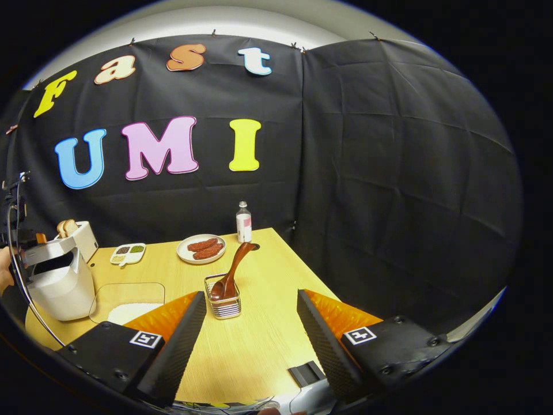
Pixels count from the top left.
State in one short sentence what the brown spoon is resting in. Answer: The brown spoon is resting in a small wire basket.
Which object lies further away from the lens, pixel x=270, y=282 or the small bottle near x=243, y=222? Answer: the small bottle near x=243, y=222
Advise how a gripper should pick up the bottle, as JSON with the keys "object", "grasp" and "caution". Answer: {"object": "bottle", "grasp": "close the jaws around the sides of its body and lift straight up", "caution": "keep it upright and avoid knocking it over"}
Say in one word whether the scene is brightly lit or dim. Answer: Bright
